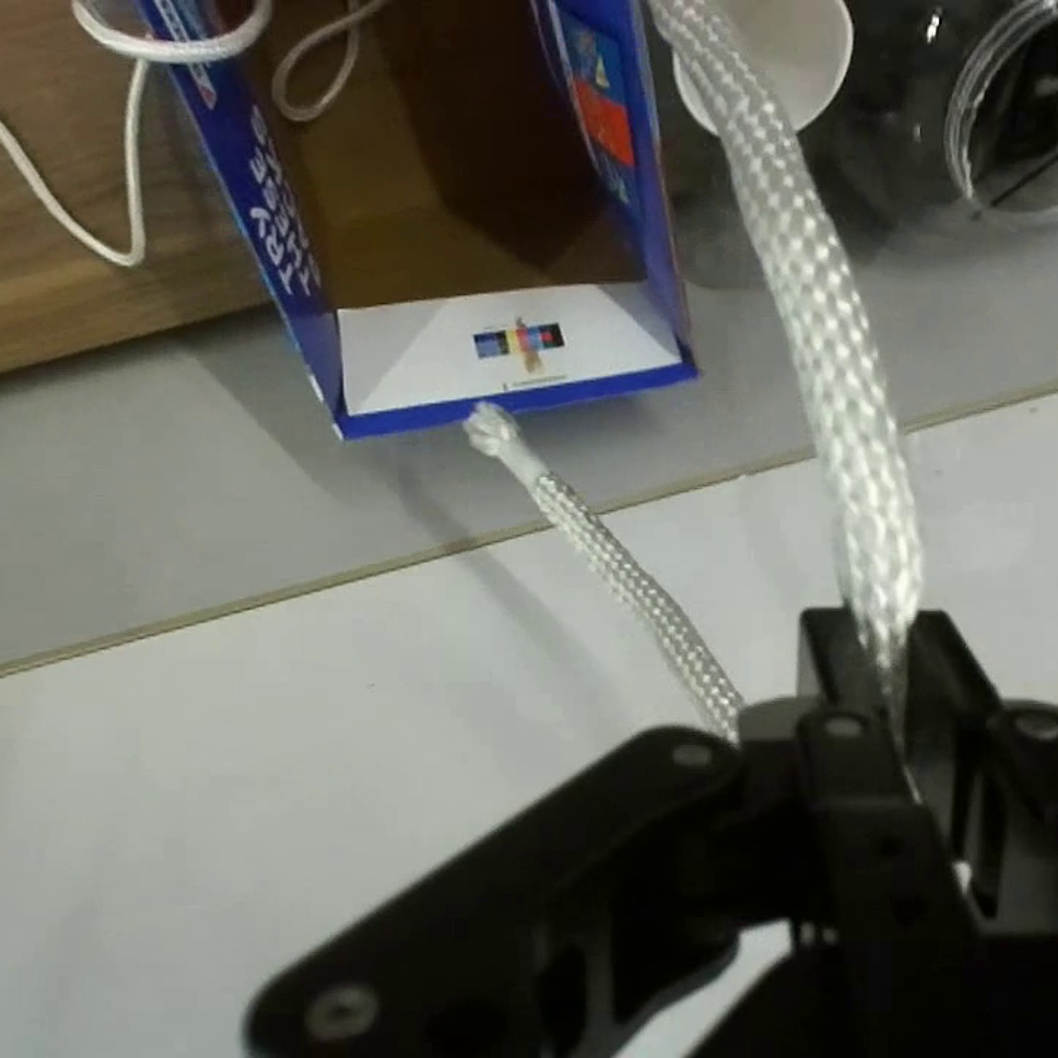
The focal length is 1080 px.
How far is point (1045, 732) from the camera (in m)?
0.126
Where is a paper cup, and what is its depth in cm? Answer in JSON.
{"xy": [794, 60], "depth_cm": 56.5}
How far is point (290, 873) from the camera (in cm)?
41.7
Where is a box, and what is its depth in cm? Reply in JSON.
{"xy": [448, 210], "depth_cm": 64.9}
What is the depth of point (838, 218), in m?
0.663
